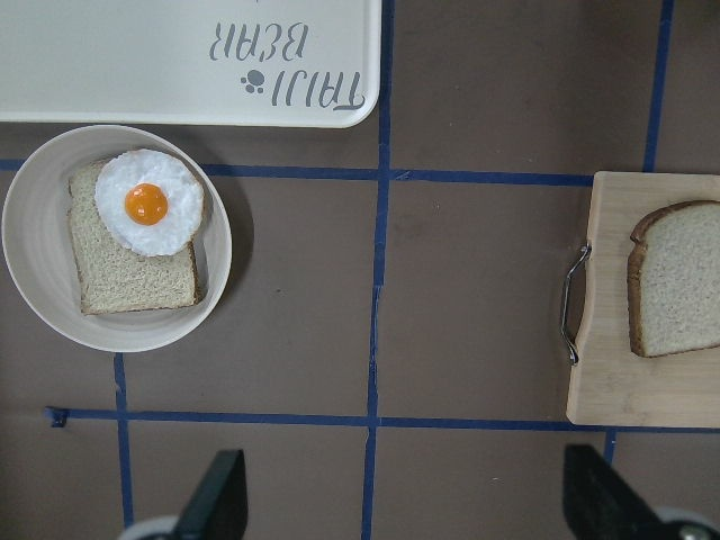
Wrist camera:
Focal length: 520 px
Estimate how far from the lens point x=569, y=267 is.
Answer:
The distance between the lens and point x=569, y=267 is 19.1 in.
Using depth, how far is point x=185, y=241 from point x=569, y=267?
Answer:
The 3D distance between point x=185, y=241 and point x=569, y=267 comes to 13.7 in.
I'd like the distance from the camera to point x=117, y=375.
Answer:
The camera sees point x=117, y=375 at a depth of 19.7 in.
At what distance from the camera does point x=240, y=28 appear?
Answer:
The z-distance from the camera to point x=240, y=28 is 17.3 in.
